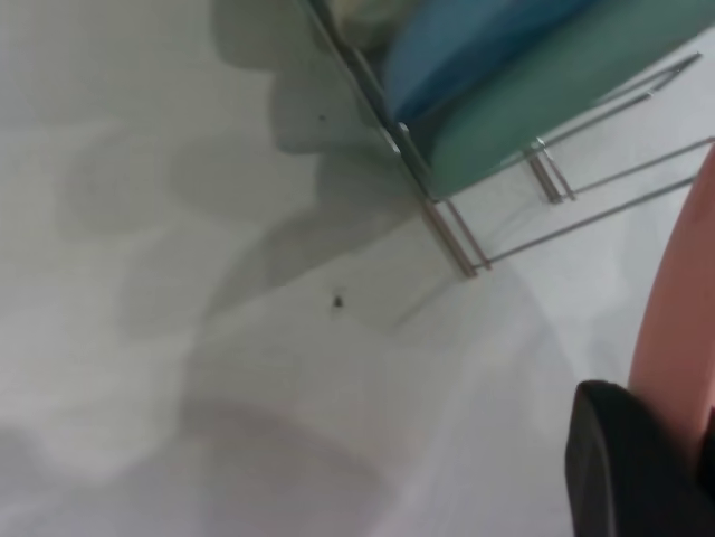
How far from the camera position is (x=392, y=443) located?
10.90 inches

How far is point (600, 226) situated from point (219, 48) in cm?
23.7

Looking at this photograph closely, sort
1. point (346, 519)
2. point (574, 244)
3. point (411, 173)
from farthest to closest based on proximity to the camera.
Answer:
point (574, 244) → point (411, 173) → point (346, 519)

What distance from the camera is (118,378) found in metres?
0.219

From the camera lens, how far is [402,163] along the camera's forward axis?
0.308 meters

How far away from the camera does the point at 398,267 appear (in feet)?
0.978

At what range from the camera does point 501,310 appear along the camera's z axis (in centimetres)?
33.1

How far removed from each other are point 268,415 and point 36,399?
0.077 m

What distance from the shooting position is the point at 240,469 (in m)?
0.237

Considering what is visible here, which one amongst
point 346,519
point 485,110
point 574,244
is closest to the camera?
point 485,110

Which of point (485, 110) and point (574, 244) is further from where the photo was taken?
point (574, 244)

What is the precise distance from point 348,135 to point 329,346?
0.093 metres

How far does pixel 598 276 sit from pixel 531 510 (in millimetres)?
137

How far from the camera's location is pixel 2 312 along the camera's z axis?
204mm

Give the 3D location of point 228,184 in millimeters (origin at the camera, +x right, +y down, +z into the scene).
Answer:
(-51, -35, 258)

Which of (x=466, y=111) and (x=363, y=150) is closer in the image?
(x=466, y=111)

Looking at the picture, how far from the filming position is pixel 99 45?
0.788 feet

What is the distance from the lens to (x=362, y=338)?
0.916 ft

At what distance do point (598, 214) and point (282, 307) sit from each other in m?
0.219

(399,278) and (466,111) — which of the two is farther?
(399,278)

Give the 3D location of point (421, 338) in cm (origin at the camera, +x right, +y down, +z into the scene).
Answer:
(2.5, 2.7, 29.8)

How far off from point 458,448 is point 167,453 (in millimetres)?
129

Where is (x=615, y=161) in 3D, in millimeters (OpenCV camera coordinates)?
(152, -69, 418)
